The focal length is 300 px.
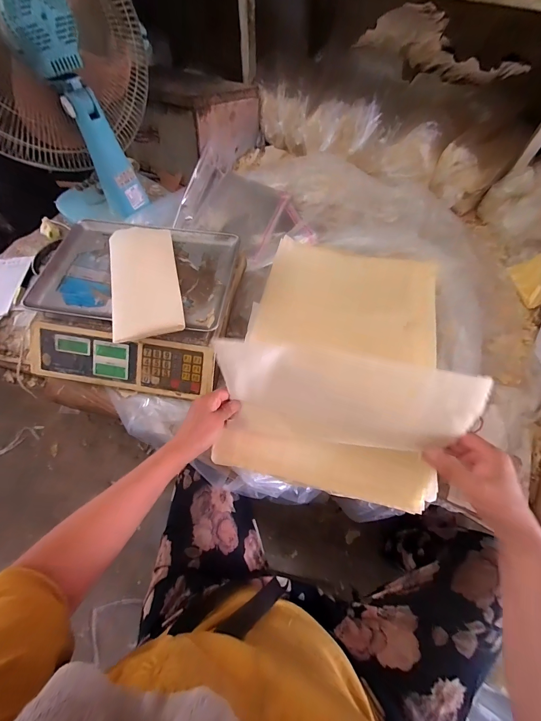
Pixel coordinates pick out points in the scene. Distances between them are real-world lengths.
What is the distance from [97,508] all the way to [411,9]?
84.01 inches

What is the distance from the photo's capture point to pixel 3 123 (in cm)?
59.8

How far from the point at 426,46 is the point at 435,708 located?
1975 mm

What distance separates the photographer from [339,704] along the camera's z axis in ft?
0.890

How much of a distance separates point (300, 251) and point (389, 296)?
211 mm

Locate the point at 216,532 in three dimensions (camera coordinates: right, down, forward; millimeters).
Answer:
(-86, 277, 485)

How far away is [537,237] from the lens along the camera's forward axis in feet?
2.199

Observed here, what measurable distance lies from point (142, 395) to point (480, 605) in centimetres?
60.7

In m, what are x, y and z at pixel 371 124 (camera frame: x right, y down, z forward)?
(0.261, -0.609, 0.777)

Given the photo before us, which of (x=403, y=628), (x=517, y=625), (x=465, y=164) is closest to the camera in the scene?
(x=517, y=625)

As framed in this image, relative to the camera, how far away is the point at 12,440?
0.997 meters

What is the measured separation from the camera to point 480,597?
426 mm

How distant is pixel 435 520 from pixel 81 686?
743 millimetres

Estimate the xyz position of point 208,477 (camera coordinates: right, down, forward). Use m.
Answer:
(-0.106, 0.199, 0.512)

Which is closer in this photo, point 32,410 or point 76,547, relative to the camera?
point 76,547

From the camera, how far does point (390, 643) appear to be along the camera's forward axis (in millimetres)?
430

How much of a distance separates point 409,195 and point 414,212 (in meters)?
0.067

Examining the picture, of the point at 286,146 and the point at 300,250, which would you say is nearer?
the point at 300,250

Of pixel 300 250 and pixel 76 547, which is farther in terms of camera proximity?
pixel 300 250

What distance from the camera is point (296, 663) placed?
307 millimetres

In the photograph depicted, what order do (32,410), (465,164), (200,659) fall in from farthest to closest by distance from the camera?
(32,410) > (465,164) > (200,659)

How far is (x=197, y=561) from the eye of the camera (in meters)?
0.463

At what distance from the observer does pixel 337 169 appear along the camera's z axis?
833 millimetres
